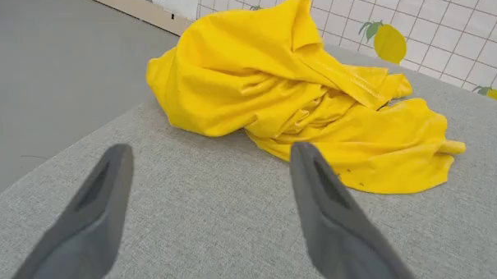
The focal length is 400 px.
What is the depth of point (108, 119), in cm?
96.5
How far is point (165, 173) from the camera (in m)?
0.302
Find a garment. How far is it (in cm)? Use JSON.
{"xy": [250, 77], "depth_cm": 30.1}
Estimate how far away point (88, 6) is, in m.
1.508
